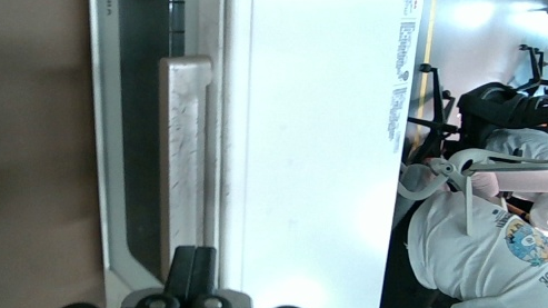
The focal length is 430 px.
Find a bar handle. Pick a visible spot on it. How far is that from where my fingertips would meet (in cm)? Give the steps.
Where the fingertips would meet: at (201, 263), depth ≈ 15.5 cm
Bar handle: at (181, 164), depth ≈ 23.7 cm
Forward = object depth - fingertip depth = 23.7 - 15.5 = 8.2 cm
Right of the fingertips ≈ -1.6 cm
Down from the fingertips ≈ -2.6 cm
Straight-line distance = √(forward² + right² + down²) = √(8.2² + (-1.6)² + (-2.6)²) = 8.7 cm
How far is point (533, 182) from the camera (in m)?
1.751
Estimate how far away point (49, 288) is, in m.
0.406
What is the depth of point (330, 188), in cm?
30.6
